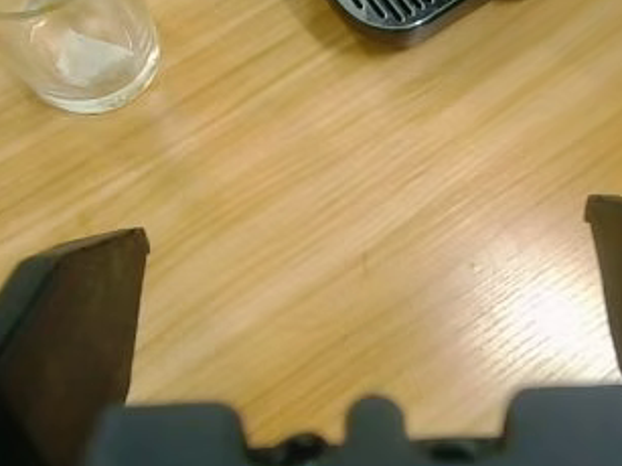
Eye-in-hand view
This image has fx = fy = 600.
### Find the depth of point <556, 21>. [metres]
Approximately 0.32 m.

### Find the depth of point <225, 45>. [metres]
Approximately 0.31 m.

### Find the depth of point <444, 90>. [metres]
Approximately 0.31 m.

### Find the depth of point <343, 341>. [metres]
Approximately 0.28 m.

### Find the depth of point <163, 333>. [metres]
Approximately 0.28 m.

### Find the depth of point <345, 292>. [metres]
Approximately 0.28 m.

